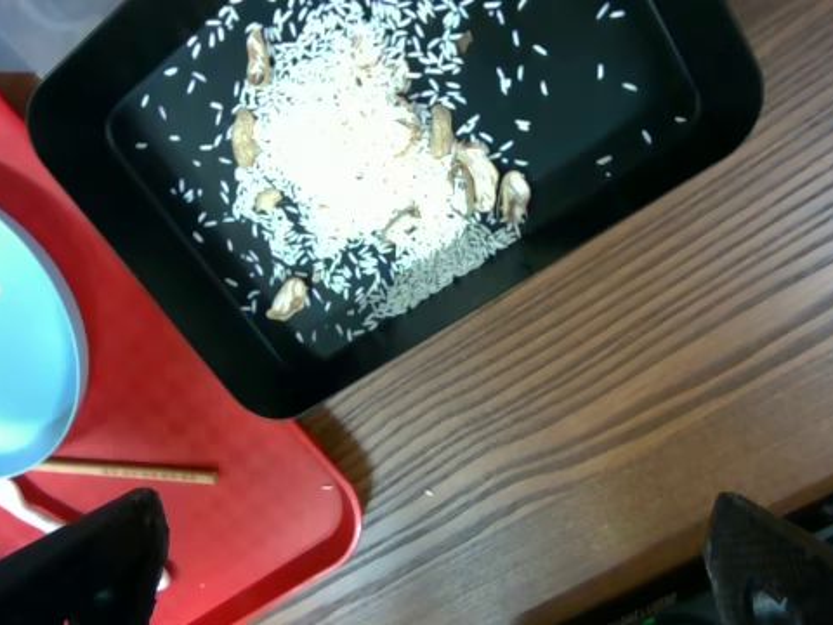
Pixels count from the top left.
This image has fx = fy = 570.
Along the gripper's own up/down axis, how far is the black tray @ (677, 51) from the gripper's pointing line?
up by 7.3 cm
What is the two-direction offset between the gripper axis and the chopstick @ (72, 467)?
left by 22.8 cm; down by 16.2 cm
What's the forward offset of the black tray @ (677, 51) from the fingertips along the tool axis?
20.0 cm
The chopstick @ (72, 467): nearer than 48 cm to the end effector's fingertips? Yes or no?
yes
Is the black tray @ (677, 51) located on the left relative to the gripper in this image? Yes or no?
no
